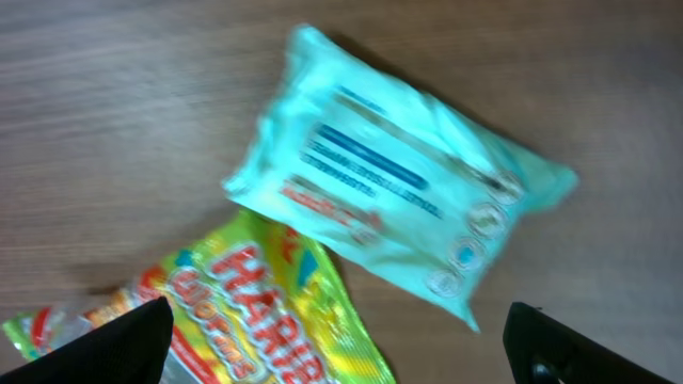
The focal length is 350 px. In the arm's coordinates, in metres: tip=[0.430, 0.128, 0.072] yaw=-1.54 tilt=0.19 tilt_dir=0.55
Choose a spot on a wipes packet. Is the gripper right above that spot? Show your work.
Wipes packet: at (374, 170)
Where the gripper would land: (351, 236)
Offset right in the image ~ 0.009 m
Offset up in the image ~ 0.030 m
Image right, in the arm's axes = (cos(yaw), sin(yaw)) = (cos(-1.54), sin(-1.54)) = (0.031, -1.000)
Image up, in the arm's axes = (-sin(yaw), cos(yaw)) = (1.000, 0.031)
Move = offset right * image right + offset up * image up = 0.009 * (0.031, -1.000) + 0.030 * (1.000, 0.031) = (0.030, -0.008) m
New position = tip + move = (0.430, 0.128) + (0.030, -0.008) = (0.460, 0.120) m
Length of the move = sqrt(0.030**2 + (-0.008)**2) = 0.031 m
Lined up (within 0.02 m)? 0.031 >= 0.02, so no
